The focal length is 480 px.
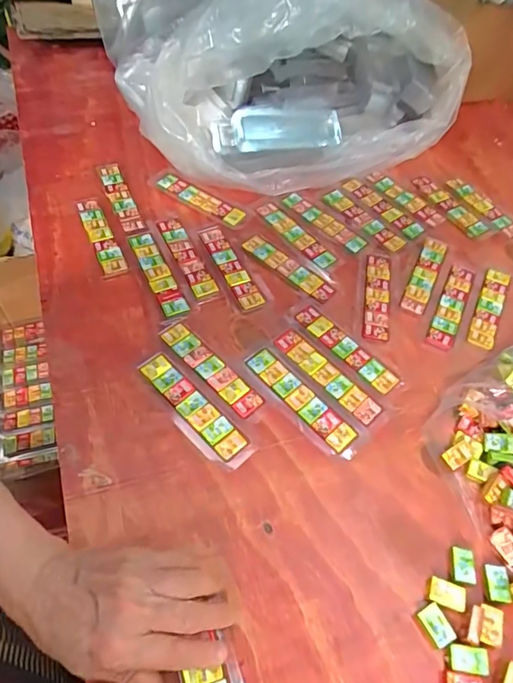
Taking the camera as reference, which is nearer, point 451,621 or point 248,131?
point 451,621

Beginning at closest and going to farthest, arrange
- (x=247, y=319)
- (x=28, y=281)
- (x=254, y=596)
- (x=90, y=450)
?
(x=254, y=596), (x=90, y=450), (x=247, y=319), (x=28, y=281)

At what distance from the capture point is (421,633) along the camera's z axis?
1.123 feet

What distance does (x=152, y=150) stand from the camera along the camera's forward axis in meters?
0.613

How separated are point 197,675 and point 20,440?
476mm

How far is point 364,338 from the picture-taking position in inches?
19.22

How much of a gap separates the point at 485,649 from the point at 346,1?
66.8 centimetres

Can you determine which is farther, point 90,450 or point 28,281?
point 28,281

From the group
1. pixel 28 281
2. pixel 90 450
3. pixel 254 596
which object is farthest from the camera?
pixel 28 281

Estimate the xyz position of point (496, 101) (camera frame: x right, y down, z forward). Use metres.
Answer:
(0.392, -0.392, 0.782)

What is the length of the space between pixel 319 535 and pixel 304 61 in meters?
0.648

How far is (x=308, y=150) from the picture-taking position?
0.617 meters

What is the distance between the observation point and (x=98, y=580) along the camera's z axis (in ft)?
0.990

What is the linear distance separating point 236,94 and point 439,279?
355 millimetres

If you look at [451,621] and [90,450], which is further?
[90,450]

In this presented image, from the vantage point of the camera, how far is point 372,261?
0.545m

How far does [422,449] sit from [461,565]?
0.323ft

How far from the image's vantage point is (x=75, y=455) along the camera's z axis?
39.6 centimetres

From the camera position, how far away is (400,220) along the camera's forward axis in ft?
1.944

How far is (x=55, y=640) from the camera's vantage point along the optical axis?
288 millimetres

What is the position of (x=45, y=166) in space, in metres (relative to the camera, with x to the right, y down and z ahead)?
(-0.265, -0.220, 0.599)

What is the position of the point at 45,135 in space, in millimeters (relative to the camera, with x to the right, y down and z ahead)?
(-286, -280, 646)

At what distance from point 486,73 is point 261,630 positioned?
0.785m
